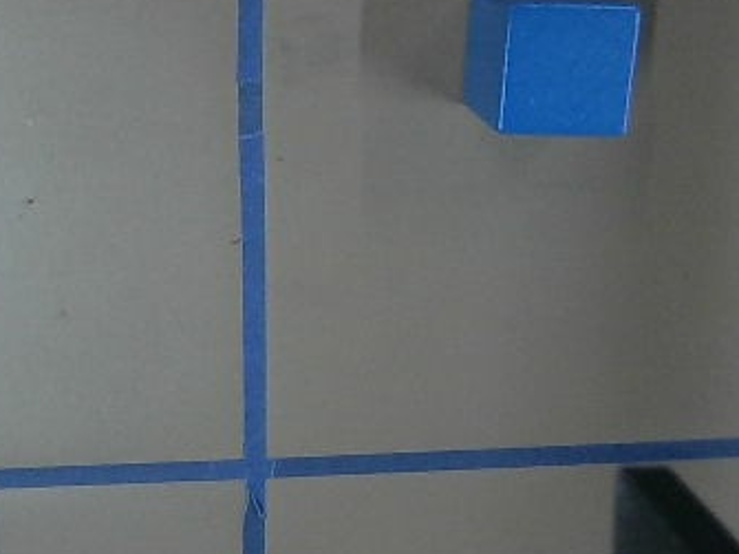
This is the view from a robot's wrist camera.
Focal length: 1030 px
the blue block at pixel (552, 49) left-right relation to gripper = Right
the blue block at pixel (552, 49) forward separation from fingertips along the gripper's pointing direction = 8.6 inches
